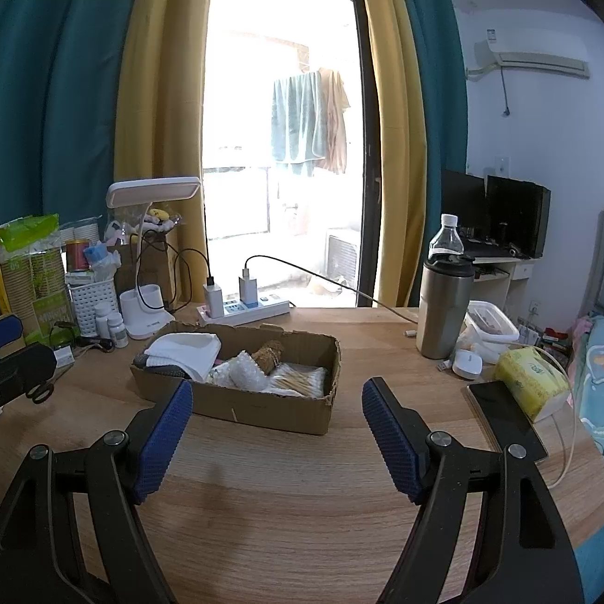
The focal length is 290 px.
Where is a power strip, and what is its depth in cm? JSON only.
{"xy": [272, 305], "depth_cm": 60.0}
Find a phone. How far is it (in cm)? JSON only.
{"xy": [507, 422], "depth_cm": 26.4}
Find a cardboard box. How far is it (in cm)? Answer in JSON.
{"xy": [292, 414], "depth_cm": 29.9}
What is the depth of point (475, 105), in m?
1.343
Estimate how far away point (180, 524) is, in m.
0.203
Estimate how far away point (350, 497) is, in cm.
23.1
